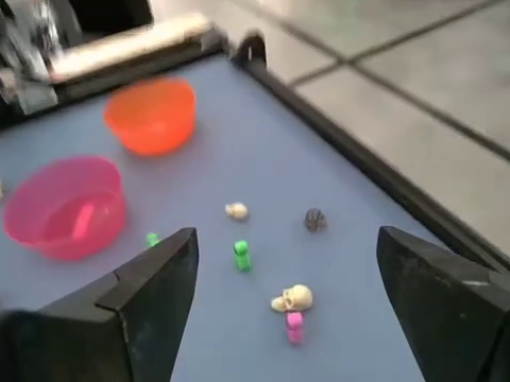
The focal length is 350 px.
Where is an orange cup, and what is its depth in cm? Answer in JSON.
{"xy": [151, 110], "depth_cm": 49.6}
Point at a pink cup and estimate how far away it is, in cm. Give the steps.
Pixel: (66, 207)
Opposite edges: (5, 207), (125, 207)
Size in pixels = 125 - 5 = 120 px
Real size ≈ 12.1 cm
Depth = focal length · real size / size in pixels = 350 · 12.1 / 120 = 35.3 cm
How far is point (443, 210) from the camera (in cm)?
33.3
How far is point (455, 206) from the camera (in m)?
1.305
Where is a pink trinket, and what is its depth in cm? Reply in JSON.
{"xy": [294, 317], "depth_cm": 26.7}
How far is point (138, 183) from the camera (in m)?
0.410
